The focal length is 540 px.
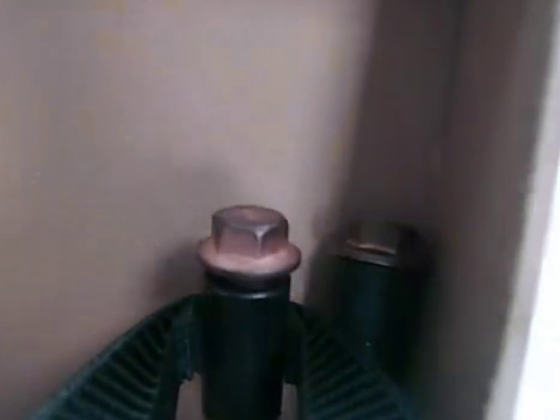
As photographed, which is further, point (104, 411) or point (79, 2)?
point (79, 2)

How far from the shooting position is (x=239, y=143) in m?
0.153

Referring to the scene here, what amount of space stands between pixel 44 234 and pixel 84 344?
1.33 inches

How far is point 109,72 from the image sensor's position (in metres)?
0.156

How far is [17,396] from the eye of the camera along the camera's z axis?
0.495 ft

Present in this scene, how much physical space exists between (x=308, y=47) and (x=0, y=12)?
91 millimetres

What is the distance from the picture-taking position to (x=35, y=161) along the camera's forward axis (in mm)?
156

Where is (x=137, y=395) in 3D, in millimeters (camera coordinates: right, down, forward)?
(-26, 33, 95)

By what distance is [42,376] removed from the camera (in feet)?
0.496

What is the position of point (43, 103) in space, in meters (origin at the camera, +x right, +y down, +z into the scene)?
(-0.069, -0.031, 0.157)

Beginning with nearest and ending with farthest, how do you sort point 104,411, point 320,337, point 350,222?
point 104,411, point 320,337, point 350,222

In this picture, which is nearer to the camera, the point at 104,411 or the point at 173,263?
the point at 104,411

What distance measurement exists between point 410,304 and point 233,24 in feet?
0.298

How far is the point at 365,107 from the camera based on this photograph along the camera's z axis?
0.151 meters

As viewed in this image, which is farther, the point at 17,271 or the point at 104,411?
the point at 17,271

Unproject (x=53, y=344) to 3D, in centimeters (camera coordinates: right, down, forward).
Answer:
(-6.5, 3.9, 15.2)

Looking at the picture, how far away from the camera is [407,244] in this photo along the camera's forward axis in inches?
5.42

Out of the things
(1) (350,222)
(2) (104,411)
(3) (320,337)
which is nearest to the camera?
(2) (104,411)

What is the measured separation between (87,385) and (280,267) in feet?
0.144

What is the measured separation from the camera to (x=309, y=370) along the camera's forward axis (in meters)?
0.103

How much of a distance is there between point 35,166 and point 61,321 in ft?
0.150

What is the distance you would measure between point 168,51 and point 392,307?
0.308 ft

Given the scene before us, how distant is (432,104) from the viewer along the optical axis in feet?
0.491
